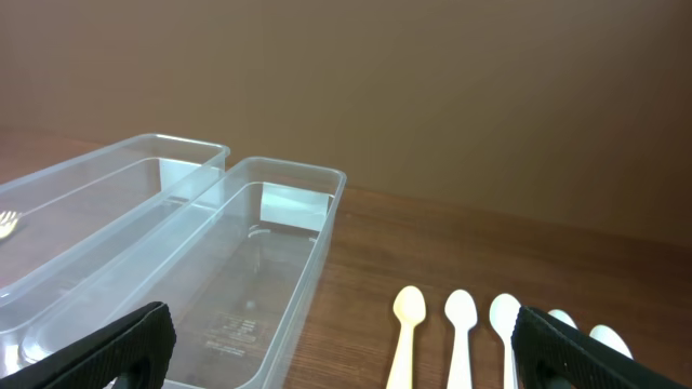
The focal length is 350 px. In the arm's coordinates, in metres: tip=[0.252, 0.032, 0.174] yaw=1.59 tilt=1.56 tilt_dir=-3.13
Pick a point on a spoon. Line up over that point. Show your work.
Spoon: at (409, 303)
Where the gripper would land: below the picture
Gap right in the picture ~ 0.091 m
Gap up in the picture ~ 0.210 m
Picture right, in the arm's axes = (cos(yaw), sin(yaw)) = (cos(1.59), sin(1.59)) = (-0.019, 1.000)
Picture up, in the arm's axes = (-sin(yaw), cos(yaw)) = (-1.000, -0.019)
Move = gap right * picture right + gap up * picture up = 0.091 * (-0.019, 1.000) + 0.210 * (-1.000, -0.019) = (-0.212, 0.087) m
Goal = tip + move = (0.252, 0.032) + (-0.212, 0.087) = (0.040, 0.119) m
Length of the move = sqrt((-0.212)**2 + 0.087**2) = 0.229 m
Lined up before the move (within 0.02 m)? 0.229 >= 0.02, so no
